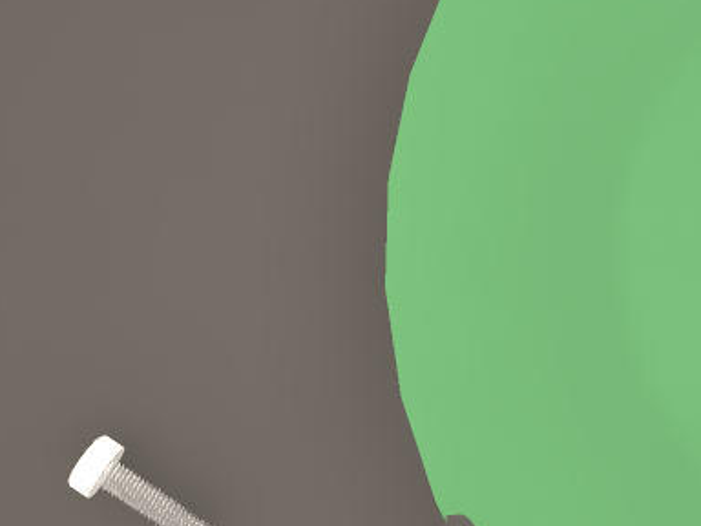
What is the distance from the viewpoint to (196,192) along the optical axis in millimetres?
169

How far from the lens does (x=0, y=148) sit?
0.560 ft

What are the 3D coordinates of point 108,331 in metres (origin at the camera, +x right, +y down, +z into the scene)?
(-0.050, 0.014, 0.169)

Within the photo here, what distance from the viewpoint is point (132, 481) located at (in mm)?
161

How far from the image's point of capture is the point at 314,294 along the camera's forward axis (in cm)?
16.8

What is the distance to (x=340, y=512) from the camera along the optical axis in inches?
6.57

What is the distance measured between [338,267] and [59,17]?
0.262ft

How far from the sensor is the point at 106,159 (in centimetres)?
17.0

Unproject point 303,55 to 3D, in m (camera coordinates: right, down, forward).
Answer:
(-0.010, -0.044, 0.169)

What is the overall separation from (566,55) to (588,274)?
0.142 feet

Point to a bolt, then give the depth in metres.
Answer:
(136,492), 0.160 metres

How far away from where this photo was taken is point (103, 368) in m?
0.17

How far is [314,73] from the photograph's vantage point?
169mm
